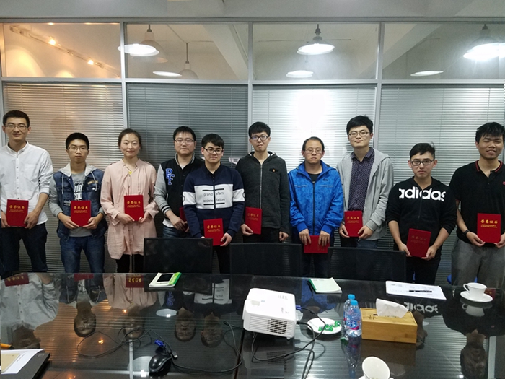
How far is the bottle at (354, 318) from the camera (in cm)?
169.8
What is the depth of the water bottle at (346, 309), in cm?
175.9
